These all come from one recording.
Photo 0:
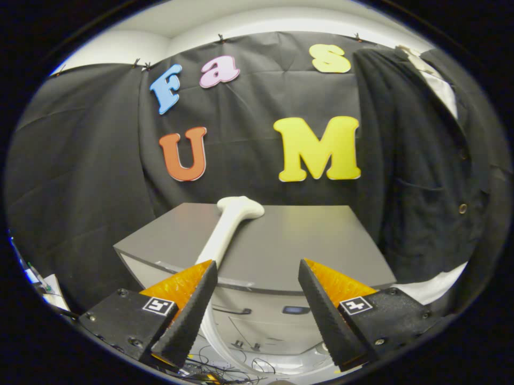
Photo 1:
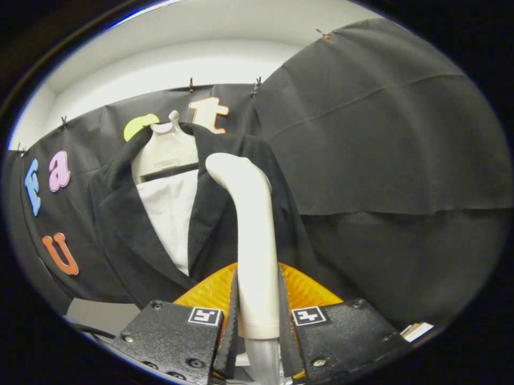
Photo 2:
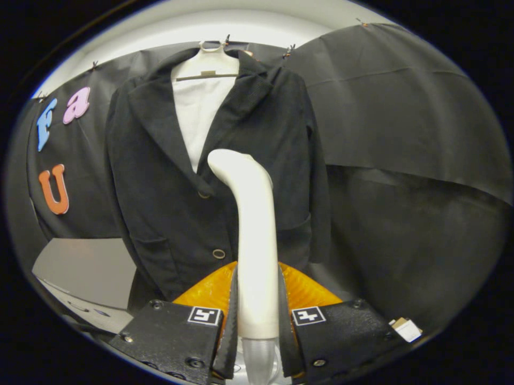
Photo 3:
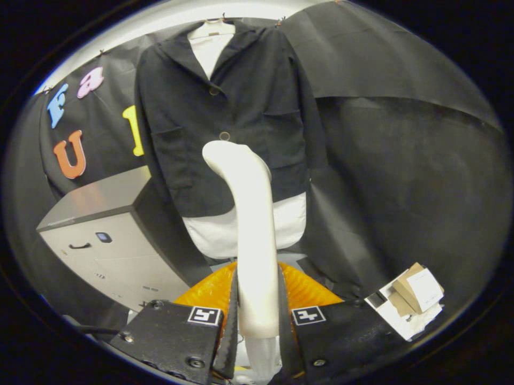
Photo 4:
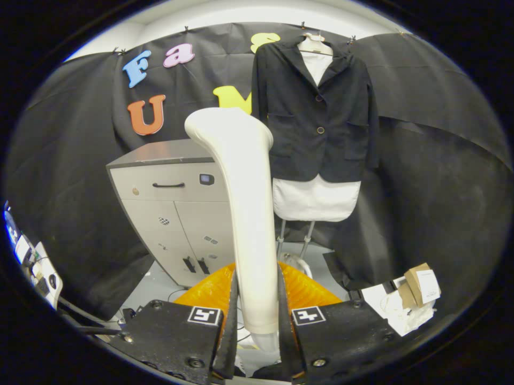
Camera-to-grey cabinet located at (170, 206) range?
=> 54.1cm
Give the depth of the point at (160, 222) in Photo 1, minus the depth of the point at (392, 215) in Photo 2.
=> -16.2cm
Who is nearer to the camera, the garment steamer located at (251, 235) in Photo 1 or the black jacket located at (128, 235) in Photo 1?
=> The garment steamer
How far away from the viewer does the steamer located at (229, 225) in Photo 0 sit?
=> 31.2cm
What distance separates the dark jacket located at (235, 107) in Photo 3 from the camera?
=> 33.1cm
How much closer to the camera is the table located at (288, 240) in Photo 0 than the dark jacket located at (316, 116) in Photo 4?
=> 17.5cm
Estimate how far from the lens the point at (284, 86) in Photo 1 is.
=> 58.2cm
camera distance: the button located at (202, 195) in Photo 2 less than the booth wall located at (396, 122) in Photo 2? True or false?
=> True
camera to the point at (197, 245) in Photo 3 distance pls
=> 44.0cm
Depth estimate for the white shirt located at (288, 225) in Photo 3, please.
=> 45.2cm
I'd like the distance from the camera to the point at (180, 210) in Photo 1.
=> 26.1cm
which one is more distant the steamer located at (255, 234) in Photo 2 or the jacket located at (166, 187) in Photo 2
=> The jacket
